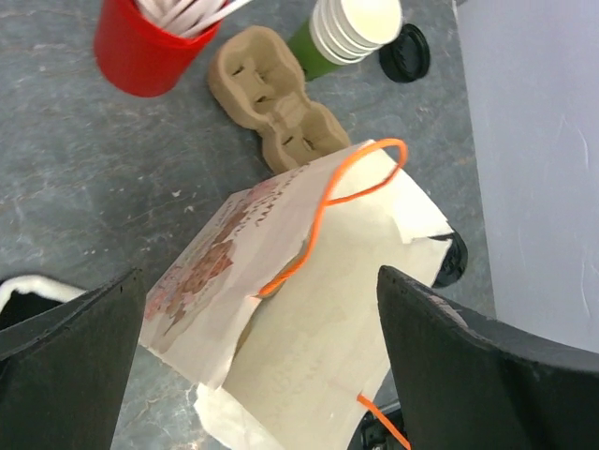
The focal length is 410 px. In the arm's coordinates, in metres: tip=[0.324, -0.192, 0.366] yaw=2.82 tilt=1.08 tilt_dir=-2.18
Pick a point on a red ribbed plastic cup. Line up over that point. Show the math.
Red ribbed plastic cup: at (143, 55)
Going straight down, the gripper lands at: (118, 279)
Offset right in the image ≈ 0.002 m
Offset up in the image ≈ 0.217 m
Image right, in the arm's axes = (cos(yaw), sin(yaw)) = (cos(2.82), sin(2.82)) = (-0.949, 0.316)
Image up, in the arm's axes = (-sin(yaw), cos(yaw)) = (-0.316, -0.949)
Move = offset right · image right + offset up · image up = 0.002 · (-0.949, 0.316) + 0.217 · (-0.316, -0.949) = (-0.070, -0.205) m
Target = tip + move = (0.324, -0.192) + (-0.070, -0.205) = (0.254, -0.397) m
Length of the move = √((-0.070)² + (-0.205)²) = 0.217 m
Lined up to begin with (within 0.02 m)? 0.217 ≥ 0.02, so no
